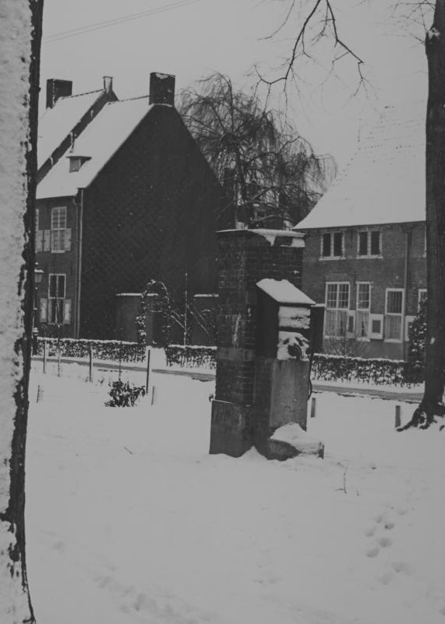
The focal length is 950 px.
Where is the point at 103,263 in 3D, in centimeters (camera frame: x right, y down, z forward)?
(-373, -152, 2971)

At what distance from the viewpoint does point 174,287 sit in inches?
1086

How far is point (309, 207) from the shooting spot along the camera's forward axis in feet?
104

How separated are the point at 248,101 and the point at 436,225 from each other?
7.77 metres

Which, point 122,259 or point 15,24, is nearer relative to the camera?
point 15,24

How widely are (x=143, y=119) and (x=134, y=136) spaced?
1.32m

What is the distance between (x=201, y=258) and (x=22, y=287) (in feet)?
75.8

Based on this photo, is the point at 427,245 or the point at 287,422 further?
the point at 427,245

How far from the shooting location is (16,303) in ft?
12.5

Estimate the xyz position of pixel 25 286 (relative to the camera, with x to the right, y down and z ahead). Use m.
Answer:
(-0.80, -0.10, 3.86)

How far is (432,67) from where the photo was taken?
35.5 feet

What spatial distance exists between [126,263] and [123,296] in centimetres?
100

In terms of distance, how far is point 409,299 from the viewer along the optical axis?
93.4ft

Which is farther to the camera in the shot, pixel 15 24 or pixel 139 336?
pixel 139 336

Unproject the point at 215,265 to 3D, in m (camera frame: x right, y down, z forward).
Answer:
(-0.21, -1.33, 26.95)

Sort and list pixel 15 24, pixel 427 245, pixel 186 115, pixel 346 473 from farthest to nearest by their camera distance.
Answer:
pixel 186 115
pixel 427 245
pixel 346 473
pixel 15 24

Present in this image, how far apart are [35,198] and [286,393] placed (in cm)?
499

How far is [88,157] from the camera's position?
102 feet

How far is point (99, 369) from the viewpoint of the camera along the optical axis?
22139mm

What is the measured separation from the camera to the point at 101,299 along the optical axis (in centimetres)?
2945

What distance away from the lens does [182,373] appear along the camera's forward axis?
2262 centimetres

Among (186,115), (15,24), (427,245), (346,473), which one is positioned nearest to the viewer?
(15,24)

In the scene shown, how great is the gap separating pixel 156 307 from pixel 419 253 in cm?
796
